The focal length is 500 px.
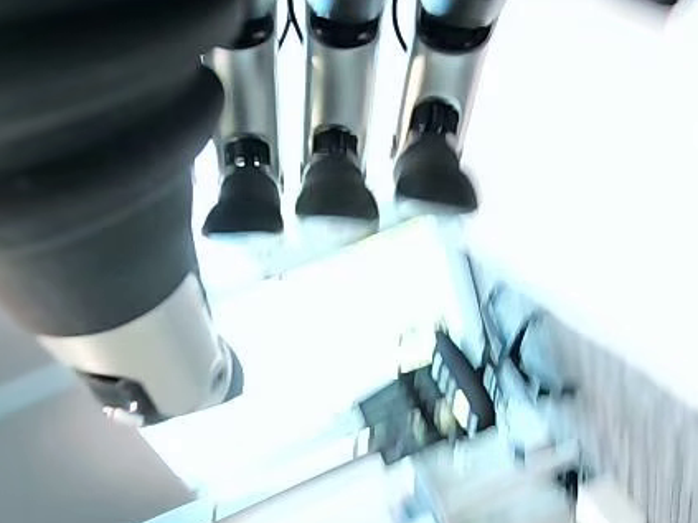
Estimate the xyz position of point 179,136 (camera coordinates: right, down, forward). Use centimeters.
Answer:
(-2.6, -1.9, 7.4)

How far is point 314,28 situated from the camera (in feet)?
0.41

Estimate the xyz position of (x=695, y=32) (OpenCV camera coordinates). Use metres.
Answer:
(0.327, -0.218, 0.510)

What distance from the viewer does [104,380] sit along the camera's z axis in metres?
0.14

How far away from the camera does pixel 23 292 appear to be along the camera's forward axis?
0.08 metres

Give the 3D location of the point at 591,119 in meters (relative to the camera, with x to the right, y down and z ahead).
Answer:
(0.313, -0.184, 0.689)

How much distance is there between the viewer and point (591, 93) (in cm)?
66.6

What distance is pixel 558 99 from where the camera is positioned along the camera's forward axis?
0.72 metres

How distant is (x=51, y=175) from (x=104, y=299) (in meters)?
0.03

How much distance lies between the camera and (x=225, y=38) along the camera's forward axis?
0.239 ft

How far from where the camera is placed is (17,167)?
6.4cm

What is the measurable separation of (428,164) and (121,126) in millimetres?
102

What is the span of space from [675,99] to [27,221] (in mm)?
654

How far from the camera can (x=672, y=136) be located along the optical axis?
1.948ft

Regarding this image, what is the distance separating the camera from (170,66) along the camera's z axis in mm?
67

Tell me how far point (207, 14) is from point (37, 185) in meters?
0.03
